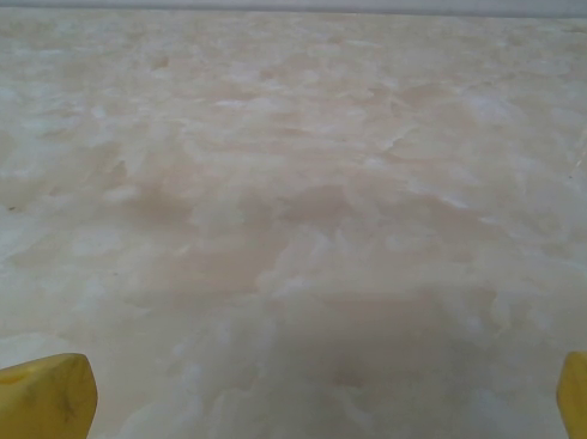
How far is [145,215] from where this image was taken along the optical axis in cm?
24.4

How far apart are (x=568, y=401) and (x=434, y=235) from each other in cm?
14.4

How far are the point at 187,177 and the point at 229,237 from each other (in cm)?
5.0

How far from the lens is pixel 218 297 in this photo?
0.21 metres

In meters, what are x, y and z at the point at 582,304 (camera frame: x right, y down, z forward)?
(0.129, 0.038, 0.202)

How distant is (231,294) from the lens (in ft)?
0.70

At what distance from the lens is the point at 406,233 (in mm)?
231

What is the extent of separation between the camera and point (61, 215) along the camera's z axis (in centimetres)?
24.6

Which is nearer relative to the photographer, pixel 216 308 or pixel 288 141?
pixel 216 308

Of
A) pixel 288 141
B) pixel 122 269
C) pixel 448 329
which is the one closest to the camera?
pixel 448 329

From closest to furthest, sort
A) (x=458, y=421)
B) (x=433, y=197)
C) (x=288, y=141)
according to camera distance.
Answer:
(x=458, y=421) < (x=433, y=197) < (x=288, y=141)

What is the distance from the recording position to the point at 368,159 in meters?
0.27

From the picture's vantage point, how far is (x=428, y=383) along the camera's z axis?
0.598 ft

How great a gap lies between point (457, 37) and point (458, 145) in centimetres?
13.5

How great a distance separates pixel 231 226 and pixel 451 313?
0.11 metres

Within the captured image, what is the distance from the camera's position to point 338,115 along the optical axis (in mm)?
296

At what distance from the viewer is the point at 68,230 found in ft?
0.79

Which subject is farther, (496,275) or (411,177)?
(411,177)

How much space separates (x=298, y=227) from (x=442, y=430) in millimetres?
111

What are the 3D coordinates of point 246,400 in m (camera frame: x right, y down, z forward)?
(-0.018, 0.068, 0.182)

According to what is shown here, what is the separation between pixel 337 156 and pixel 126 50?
0.19m

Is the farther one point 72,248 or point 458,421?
point 72,248

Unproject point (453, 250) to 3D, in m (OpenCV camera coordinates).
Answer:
(0.077, 0.015, 0.223)
